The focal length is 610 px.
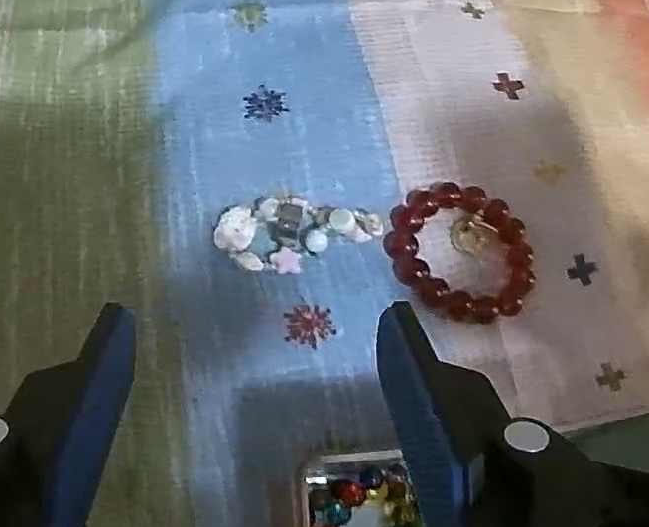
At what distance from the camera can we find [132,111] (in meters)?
0.28

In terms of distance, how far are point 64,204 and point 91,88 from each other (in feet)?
0.23

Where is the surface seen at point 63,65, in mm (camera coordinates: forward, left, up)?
(286, 136, 101)

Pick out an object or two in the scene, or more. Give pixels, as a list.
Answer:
- shell bracelet (290, 232)

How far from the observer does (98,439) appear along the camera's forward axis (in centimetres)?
9.3

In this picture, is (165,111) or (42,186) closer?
(42,186)

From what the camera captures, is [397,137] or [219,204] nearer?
[219,204]

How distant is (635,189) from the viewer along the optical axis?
0.32 m

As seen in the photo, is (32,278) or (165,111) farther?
(165,111)

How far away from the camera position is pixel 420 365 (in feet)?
0.34

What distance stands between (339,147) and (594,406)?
0.589ft

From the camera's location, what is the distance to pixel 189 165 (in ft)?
0.92

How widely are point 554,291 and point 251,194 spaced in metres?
0.15

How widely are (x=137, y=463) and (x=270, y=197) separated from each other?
13.3cm

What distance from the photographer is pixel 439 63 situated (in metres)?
0.33

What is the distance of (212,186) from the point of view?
0.28 metres

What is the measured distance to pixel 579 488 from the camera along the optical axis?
0.07 meters

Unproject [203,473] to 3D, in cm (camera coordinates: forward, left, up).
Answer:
(22.6, 4.5, -8.3)
